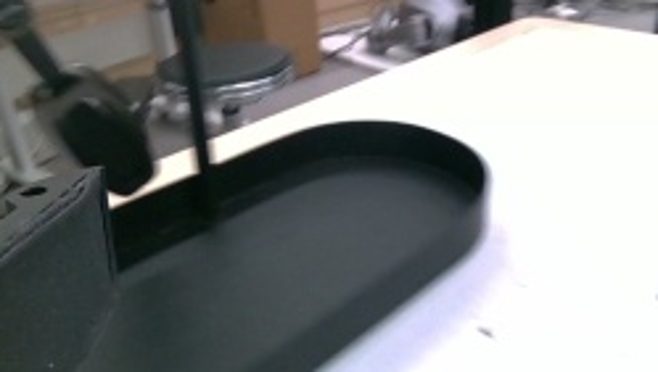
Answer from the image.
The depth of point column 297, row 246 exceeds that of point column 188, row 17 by 4.5 cm.
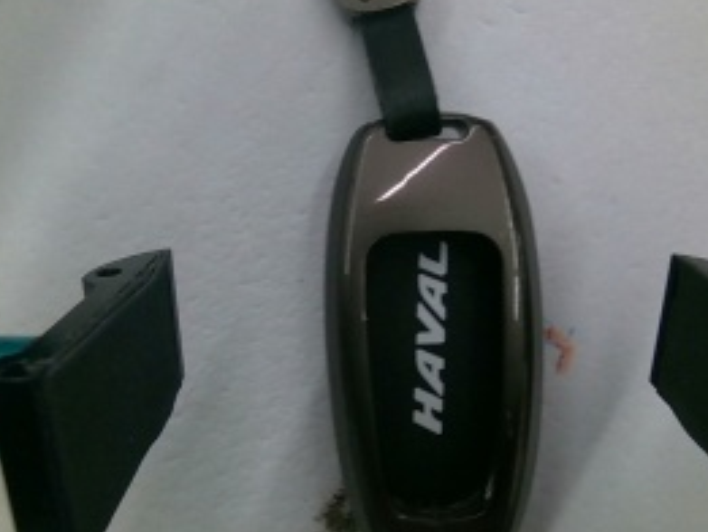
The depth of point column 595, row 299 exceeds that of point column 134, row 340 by 4.4 cm.
